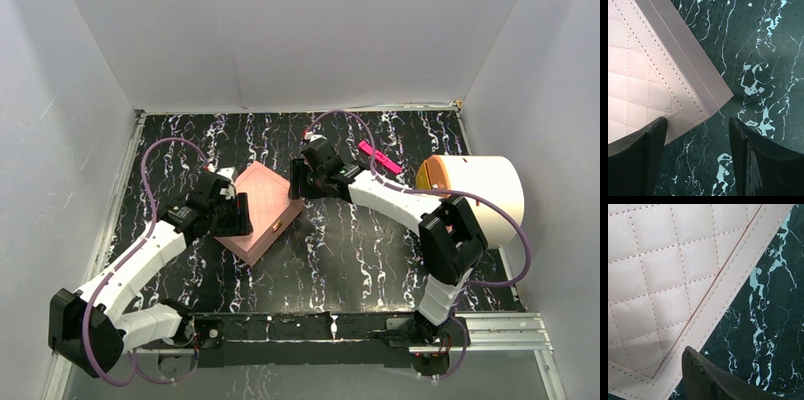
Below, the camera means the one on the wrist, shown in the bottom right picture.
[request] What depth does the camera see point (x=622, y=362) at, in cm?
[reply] 14.7 cm
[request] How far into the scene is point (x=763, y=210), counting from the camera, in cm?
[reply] 16.9 cm
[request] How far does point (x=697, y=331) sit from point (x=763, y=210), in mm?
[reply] 83 mm
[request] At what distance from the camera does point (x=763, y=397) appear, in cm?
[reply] 7.9 cm
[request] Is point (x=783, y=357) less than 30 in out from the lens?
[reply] Yes
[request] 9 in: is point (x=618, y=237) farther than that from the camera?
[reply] No
